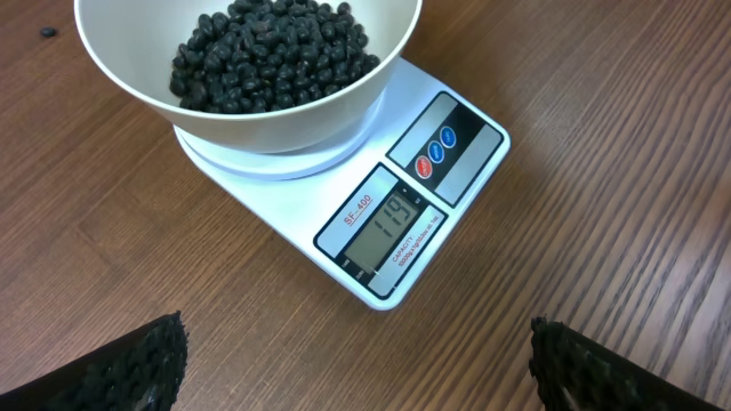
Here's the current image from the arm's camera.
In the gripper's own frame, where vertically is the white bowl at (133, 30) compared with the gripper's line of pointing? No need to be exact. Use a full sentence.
Aligning the fingers with the white bowl, as seen in the wrist camera, takes a vertical move of 3 inches up.
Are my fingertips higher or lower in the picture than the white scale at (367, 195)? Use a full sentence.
The fingertips are lower in the picture.
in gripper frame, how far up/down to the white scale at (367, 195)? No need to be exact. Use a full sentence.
The TCP, moving up or down in the gripper's own frame to center on the white scale at (367, 195), needs to go 1 inch down.
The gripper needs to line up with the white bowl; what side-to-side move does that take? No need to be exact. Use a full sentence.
The sideways correction needed to align the end effector with the white bowl is 5 inches to the left.
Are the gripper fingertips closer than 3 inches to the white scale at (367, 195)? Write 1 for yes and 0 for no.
0
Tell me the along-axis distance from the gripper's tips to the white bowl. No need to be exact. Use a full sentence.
Depth-wise, along the approach, the white bowl lies in front of the fingers by 6 inches.
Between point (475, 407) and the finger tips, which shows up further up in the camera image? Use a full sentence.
In the camera image, the finger tips appear further up.
